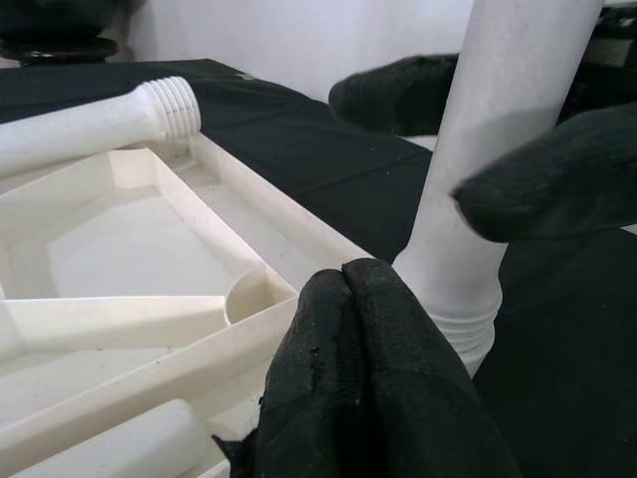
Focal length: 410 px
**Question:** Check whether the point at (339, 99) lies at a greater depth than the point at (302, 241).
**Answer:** no

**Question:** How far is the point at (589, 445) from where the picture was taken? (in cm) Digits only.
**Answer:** 19.7

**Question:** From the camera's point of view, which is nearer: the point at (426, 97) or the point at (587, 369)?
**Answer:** point at (426, 97)

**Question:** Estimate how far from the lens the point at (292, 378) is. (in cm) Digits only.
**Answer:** 6.3

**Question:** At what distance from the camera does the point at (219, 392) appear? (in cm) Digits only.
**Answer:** 16.8

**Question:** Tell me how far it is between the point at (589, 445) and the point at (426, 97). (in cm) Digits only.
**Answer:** 18.2

